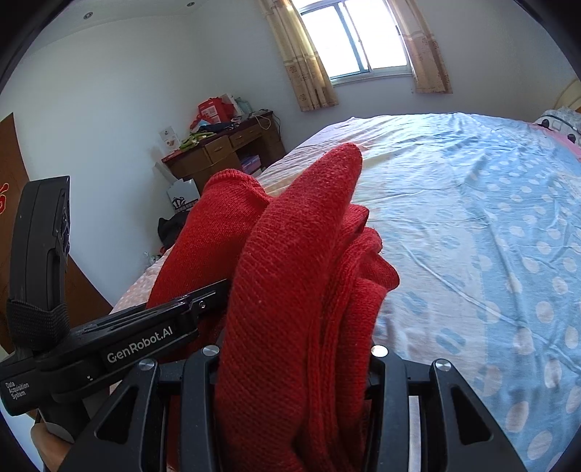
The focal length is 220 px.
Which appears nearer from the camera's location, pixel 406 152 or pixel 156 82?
pixel 406 152

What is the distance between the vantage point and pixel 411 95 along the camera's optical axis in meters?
1.452

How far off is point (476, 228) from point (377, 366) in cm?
28.2

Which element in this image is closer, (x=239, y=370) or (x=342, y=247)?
(x=239, y=370)

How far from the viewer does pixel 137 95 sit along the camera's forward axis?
1.281 meters

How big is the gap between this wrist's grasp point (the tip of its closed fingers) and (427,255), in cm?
19.5

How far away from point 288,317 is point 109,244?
6.287ft

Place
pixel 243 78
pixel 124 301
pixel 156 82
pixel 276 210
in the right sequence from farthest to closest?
pixel 243 78, pixel 156 82, pixel 124 301, pixel 276 210

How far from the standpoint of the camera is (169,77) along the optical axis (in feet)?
4.898

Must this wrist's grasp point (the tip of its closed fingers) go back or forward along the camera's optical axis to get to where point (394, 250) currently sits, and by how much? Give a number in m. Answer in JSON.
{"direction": "forward", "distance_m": 0.132}

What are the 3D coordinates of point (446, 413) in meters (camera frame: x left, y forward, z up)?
(-0.045, 0.040, -0.048)

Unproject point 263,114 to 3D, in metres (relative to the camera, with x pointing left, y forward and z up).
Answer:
(0.308, 1.980, 1.388)

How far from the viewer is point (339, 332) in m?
0.082

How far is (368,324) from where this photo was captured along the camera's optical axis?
0.274 ft

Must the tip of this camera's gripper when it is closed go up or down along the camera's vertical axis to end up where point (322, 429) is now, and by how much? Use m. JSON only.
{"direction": "down", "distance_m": 0.025}

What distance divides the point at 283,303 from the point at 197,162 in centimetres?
181.8

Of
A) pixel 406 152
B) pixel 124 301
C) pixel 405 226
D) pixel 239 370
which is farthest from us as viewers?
pixel 406 152

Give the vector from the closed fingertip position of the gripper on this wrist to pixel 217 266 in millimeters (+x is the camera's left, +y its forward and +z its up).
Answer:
(49, 6, 26)

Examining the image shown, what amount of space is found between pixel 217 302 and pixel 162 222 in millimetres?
1931

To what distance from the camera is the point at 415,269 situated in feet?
0.743

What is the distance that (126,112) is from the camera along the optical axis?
1.250 meters

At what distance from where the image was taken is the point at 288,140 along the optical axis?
2.291 metres

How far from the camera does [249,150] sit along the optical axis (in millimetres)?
2109

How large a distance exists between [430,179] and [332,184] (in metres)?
0.402

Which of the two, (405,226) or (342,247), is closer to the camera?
(342,247)

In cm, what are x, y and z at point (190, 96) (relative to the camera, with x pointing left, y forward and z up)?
(107.8, 175.7, 162.0)

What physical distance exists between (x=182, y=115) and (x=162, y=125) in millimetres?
266
